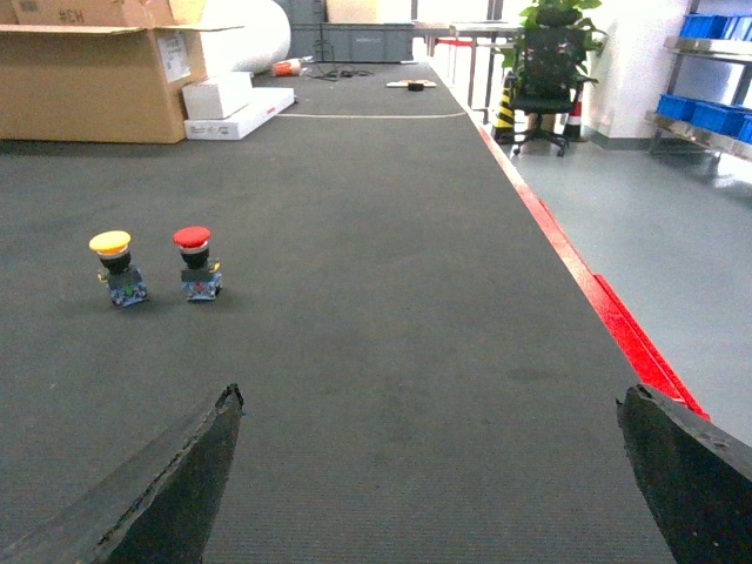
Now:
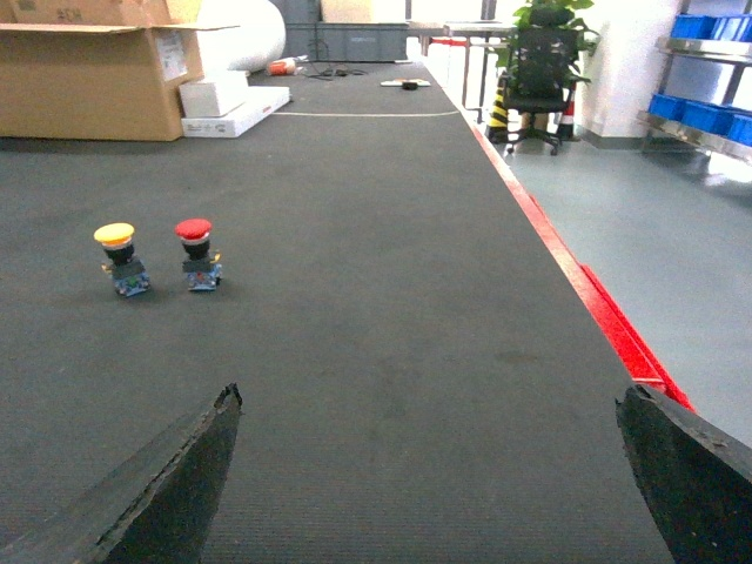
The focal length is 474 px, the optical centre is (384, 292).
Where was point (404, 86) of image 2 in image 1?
[410, 87]
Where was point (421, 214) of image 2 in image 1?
[427, 219]
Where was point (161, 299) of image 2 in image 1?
[158, 309]
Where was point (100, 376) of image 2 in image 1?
[92, 393]
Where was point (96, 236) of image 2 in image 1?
[92, 245]
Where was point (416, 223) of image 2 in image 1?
[423, 229]
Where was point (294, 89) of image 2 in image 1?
[298, 91]
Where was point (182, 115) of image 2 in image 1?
[185, 117]
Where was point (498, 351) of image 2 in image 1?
[510, 368]
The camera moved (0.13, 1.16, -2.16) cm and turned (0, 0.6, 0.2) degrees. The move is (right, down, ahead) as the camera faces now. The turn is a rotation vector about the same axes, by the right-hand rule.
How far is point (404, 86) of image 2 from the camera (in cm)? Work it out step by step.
In image 1: (410, 87)
Lens distortion: small
Corrected for the turn = (410, 87) rotated by (0, -0.6, -0.2) degrees = (404, 87)
Parallax in y = 87 - 86 = 1 px, too small to triangulate
Depth: about 191.8 cm
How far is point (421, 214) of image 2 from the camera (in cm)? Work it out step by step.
In image 1: (427, 219)
Lens distortion: small
Corrected for the turn = (427, 219) rotated by (0, -0.6, -0.2) degrees = (422, 219)
Parallax in y = 219 - 214 = 5 px, too small to triangulate
Depth: about 78.1 cm
